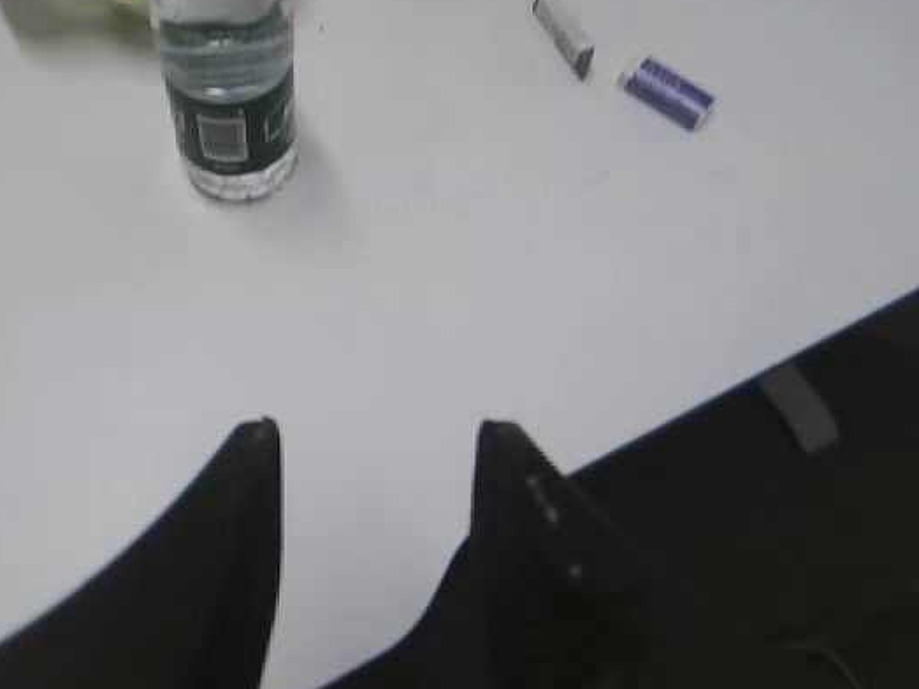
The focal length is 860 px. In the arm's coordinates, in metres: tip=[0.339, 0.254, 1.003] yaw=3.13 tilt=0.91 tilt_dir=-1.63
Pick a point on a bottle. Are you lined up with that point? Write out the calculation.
Bottle: at (222, 14)
Spot straight below the gripper: (326, 670)
Offset right in the image ≈ -0.048 m
Offset up in the image ≈ 0.214 m
Image right, in the arm's axes = (cos(yaw), sin(yaw)) = (cos(3.13), sin(3.13)) = (-1.000, 0.012)
Image up, in the arm's axes = (-sin(yaw), cos(yaw)) = (-0.012, -1.000)
Move = offset right × image right + offset up × image up = -0.048 × (-1.000, 0.012) + 0.214 × (-0.012, -1.000) = (0.045, -0.215) m
Target = tip + move = (0.339, 0.254) + (0.045, -0.215) = (0.384, 0.039) m
Distance to move = √(0.045² + (-0.215)²) = 0.220 m
Lined up (within 0.02 m)? 0.220 ≥ 0.02, so no
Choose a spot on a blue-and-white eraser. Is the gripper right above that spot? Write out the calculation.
Blue-and-white eraser: at (647, 79)
Spot straight below the gripper: (326, 670)
Offset right in the image ≈ 0.169 m
Offset up in the image ≈ 0.293 m
Image right, in the arm's axes = (cos(yaw), sin(yaw)) = (cos(3.13), sin(3.13)) = (-1.000, 0.012)
Image up, in the arm's axes = (-sin(yaw), cos(yaw)) = (-0.012, -1.000)
Move = offset right × image right + offset up × image up = 0.169 × (-1.000, 0.012) + 0.293 × (-0.012, -1.000) = (-0.173, -0.291) m
Target = tip + move = (0.339, 0.254) + (-0.173, -0.291) = (0.166, -0.037) m
Distance to move = √((-0.173)² + (-0.291)²) = 0.339 m
Lined up (within 0.02 m)? 0.339 ≥ 0.02, so no
